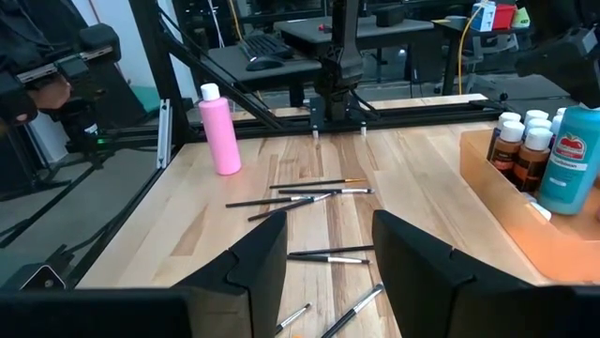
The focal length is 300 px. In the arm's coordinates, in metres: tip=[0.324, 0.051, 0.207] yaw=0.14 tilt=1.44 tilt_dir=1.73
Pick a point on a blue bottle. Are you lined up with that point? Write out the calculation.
Blue bottle: pixel (572, 170)
Where the gripper would land if lowered vertically: below the picture
Offset right in the picture ≈ 0.301 m
Offset up in the picture ≈ 0.239 m
Picture right, in the arm's axes = (cos(yaw), sin(yaw)) = (cos(0.14), sin(0.14)) = (0.990, 0.140)
Picture up, in the arm's axes = (-sin(yaw), cos(yaw)) = (-0.140, 0.990)
Move = offset right * picture right + offset up * picture up = 0.301 * (0.990, 0.140) + 0.239 * (-0.140, 0.990) = (0.265, 0.279) m
Goal = tip + move = (0.324, 0.051) + (0.265, 0.279) = (0.589, 0.330) m
Length of the move = sqrt(0.265^2 + 0.279^2) = 0.385 m
Lined up (within 0.02 m)? 0.385 >= 0.02, so no
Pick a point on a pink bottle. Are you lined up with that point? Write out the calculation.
Pink bottle: pixel (216, 113)
Where the gripper would land if lowered vertically: below the picture
Offset right in the picture ≈ -0.173 m
Offset up in the picture ≈ 0.401 m
Picture right, in the arm's axes = (cos(yaw), sin(yaw)) = (cos(0.14), sin(0.14)) = (0.990, 0.140)
Picture up, in the arm's axes = (-sin(yaw), cos(yaw)) = (-0.140, 0.990)
Move = offset right * picture right + offset up * picture up = -0.173 * (0.990, 0.140) + 0.401 * (-0.140, 0.990) = (-0.227, 0.373) m
Goal = tip + move = (0.324, 0.051) + (-0.227, 0.373) = (0.097, 0.424) m
Length of the move = sqrt((-0.227)^2 + 0.373^2) = 0.437 m
Lined up (within 0.02 m)? 0.437 >= 0.02, so no
